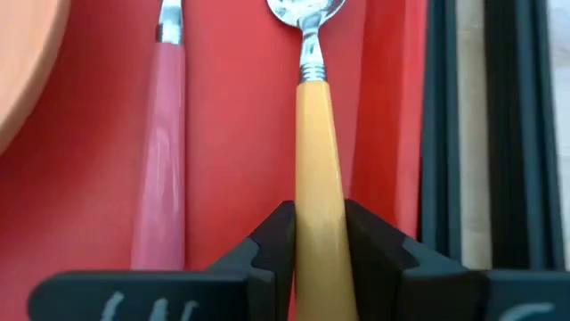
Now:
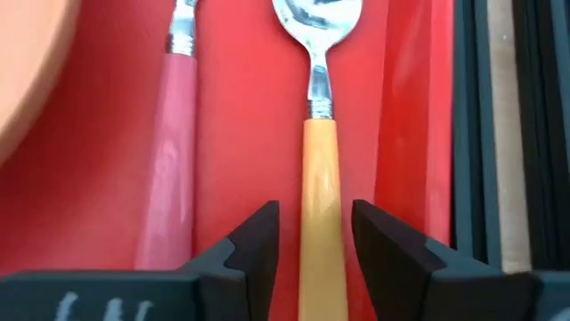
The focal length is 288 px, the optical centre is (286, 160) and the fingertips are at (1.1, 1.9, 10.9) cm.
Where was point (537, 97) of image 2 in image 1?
[499, 83]
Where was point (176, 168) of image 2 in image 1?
[169, 156]
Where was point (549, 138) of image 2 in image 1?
[508, 121]
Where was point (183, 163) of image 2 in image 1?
[174, 147]
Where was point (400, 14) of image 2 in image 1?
[376, 4]
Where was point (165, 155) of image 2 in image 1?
[157, 141]
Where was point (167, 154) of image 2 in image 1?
[160, 140]
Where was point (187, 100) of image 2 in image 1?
[177, 87]
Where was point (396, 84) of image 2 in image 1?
[371, 71]
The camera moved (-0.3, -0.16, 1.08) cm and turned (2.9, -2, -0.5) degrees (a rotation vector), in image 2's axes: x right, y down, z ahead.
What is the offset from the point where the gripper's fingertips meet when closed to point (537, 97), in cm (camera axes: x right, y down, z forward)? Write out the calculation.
Same point in image 1: (499, 83)
Lens distortion: small
Corrected for the turn = (499, 83) rotated by (-2.9, 2, 0.5) degrees = (513, 98)
Parallax in x = 513 - 537 = -24 px
Pixels from centre = 513 - 286 = 227 px
Depth = (focal length * move right - pixels from centre * move ahead) / parallax = (288 * (-0.3) - 227 * 1.08) / (-24) = (-86.4 - 245.16) / (-24) = -331.56 / (-24) = 13.8 cm
Right of the camera ~ 12.2 cm
Down from the camera ~ -3.1 cm
From the fingertips = (right, down, depth) - fingertips = (12.2, -3.1, 13.8) - (1.1, 1.9, 10.9) = (11.1, -5.0, 2.9) cm
Between the fingers? no
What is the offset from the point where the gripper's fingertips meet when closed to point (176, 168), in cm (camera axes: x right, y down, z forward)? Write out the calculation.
Same point in image 1: (169, 156)
Lens distortion: small
Corrected for the turn = (169, 156) rotated by (-2.9, 2, 0.5) degrees = (180, 170)
Parallax in x = 180 - 176 = 4 px, too small to triangulate
Estimated depth ~ 9.8 cm
Right of the camera = (x - centre x) * depth / focal length = (176 - 286) * 9.8 / 288 = -3.7 cm
Down from the camera = (y - centre y) * depth / focal length = (168 - 160) * 9.8 / 288 = 0.3 cm
From the fingertips = (right, down, depth) - fingertips = (-3.7, 0.3, 9.8) - (1.1, 1.9, 10.9) = (-4.8, -1.6, -1.1) cm
Between the fingers? no
